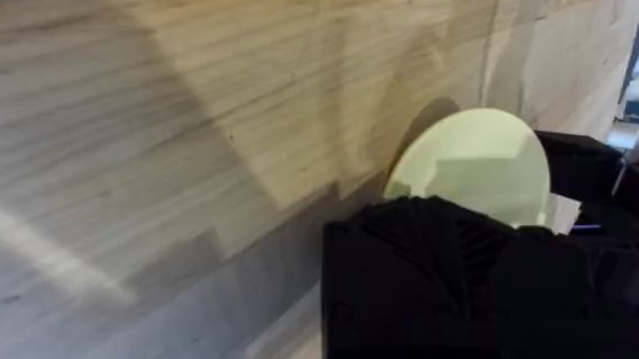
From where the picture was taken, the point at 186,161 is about 113 millimetres away.
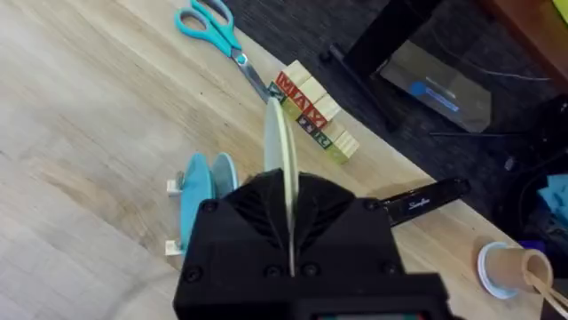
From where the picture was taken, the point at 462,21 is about 2193 millimetres away.
